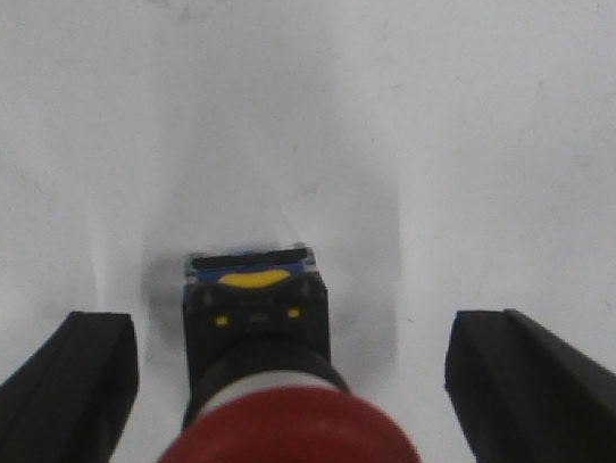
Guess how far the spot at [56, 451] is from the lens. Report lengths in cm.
around 7.6 centimeters
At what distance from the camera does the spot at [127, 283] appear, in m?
around 0.142 meters
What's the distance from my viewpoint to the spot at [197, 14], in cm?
around 12.8 centimeters
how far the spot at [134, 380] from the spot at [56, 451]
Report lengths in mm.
around 43 millimeters
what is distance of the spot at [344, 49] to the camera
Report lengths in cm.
around 13.6 centimeters
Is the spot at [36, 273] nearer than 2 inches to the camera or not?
no
